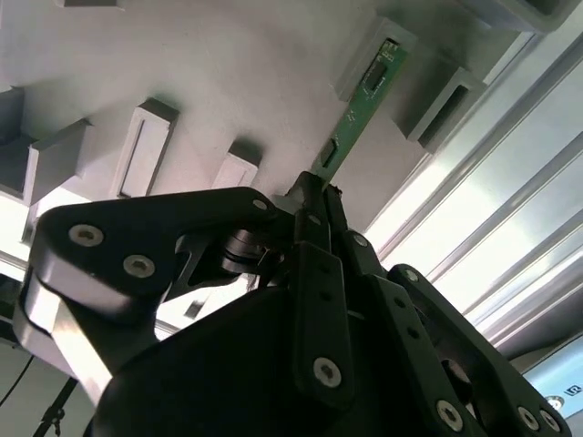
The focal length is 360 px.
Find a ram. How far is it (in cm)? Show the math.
Pixel: (363, 99)
Edges: (321, 177), (398, 43)
Apparent size = √((398 − 321)² + (177 − 43)²) = 155 px
Actual size ≈ 6.2 cm
Depth = focal length × actual size / apparent size = 360 × 6.2 / 155 = 14.4 cm
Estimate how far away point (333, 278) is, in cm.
9.3
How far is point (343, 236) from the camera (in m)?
0.132
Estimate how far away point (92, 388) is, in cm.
6.6
